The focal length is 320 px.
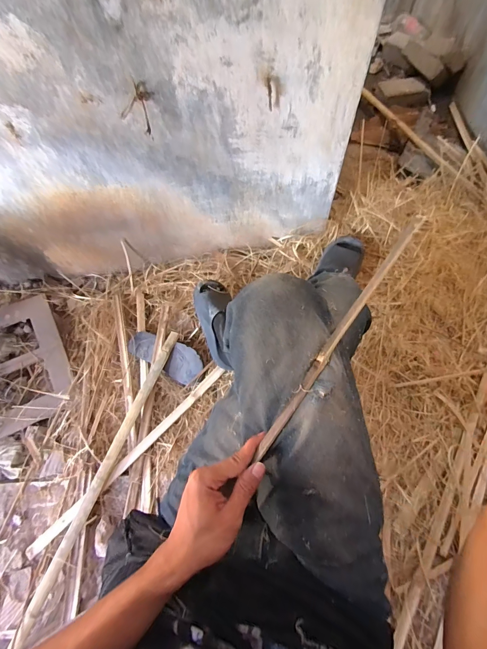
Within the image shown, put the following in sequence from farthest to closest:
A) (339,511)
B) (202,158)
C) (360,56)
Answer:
(202,158)
(360,56)
(339,511)

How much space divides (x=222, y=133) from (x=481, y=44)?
1.218 m

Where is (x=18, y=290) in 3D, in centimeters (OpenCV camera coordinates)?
(-77.7, -11.8, 109.0)

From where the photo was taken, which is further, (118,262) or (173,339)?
(118,262)

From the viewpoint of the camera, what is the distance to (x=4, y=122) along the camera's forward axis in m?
0.619

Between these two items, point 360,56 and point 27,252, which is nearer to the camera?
point 360,56

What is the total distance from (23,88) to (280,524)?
2.678ft

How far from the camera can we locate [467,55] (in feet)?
3.990

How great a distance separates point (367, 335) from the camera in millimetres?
906

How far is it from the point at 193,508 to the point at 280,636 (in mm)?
170

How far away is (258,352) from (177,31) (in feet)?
1.797

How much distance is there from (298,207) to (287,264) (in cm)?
17.8

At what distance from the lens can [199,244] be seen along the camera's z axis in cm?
101.2

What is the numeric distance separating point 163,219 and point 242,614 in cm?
85.9

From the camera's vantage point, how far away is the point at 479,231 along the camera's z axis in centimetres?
91.6

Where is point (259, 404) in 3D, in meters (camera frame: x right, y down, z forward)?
(0.019, 0.092, 0.362)

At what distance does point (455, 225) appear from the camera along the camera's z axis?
0.927m

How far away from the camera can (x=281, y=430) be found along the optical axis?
355 mm

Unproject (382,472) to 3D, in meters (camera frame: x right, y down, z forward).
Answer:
(0.347, 0.370, 0.788)

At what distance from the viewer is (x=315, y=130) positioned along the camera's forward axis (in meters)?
0.687

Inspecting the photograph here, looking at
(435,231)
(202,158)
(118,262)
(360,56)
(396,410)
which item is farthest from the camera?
(118,262)

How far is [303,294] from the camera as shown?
36.7 cm

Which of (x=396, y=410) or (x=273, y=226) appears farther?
(x=273, y=226)
